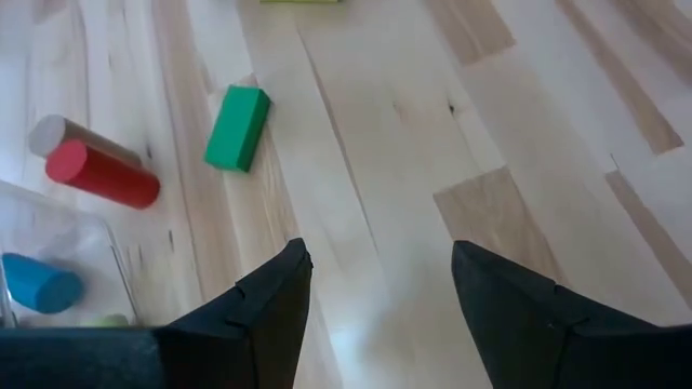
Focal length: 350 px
sideways offset of the green block at (234,139) from fingertips: 9.1 cm to the left.
remaining stroke from the jaw tips to the green block at (234,139): 14.6 cm.
the green block at (234,139) height off gripper centerline, wrist view: 1.0 cm up.
